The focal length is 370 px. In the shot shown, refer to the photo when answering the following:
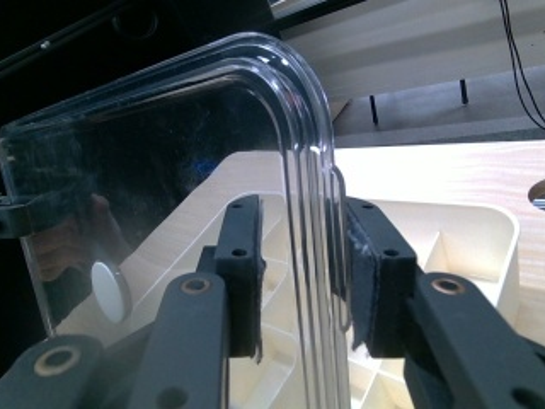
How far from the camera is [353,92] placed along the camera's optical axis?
1.684 meters

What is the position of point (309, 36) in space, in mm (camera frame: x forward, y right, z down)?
(1579, 156, -717)

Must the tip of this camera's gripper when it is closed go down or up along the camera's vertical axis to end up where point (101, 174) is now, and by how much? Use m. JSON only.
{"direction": "up", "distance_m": 0.025}

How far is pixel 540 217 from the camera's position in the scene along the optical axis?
0.325 meters

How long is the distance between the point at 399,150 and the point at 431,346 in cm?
46.7

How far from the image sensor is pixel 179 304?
0.209 feet

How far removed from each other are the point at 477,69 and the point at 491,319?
5.128 feet

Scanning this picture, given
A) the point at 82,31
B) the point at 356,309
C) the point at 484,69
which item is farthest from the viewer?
the point at 484,69

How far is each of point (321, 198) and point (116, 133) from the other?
0.527ft

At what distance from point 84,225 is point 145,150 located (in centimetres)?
9.5

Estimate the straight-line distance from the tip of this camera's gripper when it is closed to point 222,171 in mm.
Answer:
72

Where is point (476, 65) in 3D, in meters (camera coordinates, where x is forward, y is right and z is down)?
(1.347, 0.739, -0.505)

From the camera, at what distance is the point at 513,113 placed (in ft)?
4.863

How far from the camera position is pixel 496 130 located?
1.453 meters

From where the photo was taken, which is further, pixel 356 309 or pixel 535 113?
pixel 535 113

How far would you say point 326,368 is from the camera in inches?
4.09

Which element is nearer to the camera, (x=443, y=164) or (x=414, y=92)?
(x=443, y=164)

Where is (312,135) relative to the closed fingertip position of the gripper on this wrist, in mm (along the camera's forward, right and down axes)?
(-18, 3, -24)

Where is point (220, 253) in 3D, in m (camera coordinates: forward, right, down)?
(0.078, -0.011, 0.010)

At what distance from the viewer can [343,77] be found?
5.404ft

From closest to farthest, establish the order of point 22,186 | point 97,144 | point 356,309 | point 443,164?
point 356,309
point 97,144
point 22,186
point 443,164

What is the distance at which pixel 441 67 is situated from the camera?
1.409 m

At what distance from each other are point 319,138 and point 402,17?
148.8 cm

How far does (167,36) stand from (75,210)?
1454 millimetres

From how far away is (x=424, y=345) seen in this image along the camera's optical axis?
6.8cm

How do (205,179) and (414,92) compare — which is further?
(414,92)

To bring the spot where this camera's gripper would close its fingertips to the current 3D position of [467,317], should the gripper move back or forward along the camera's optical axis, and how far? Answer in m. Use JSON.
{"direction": "back", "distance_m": 0.050}
